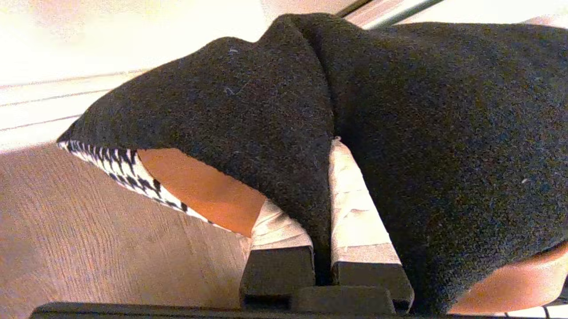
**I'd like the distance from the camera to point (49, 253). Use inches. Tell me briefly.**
The distance between the lens and point (49, 253) is 21.4 inches.

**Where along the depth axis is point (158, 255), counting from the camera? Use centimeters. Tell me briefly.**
The estimated depth of point (158, 255) from the camera is 66.8 centimeters.

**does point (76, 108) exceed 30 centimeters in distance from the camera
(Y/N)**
Y

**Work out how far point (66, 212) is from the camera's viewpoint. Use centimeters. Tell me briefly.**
The camera is separated from point (66, 212) by 57.2 centimeters.

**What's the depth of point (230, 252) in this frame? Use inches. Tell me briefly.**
Point (230, 252) is at a depth of 30.9 inches.

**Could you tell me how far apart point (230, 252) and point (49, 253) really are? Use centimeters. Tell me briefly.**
The straight-line distance between point (230, 252) and point (49, 253) is 39.4 centimeters.

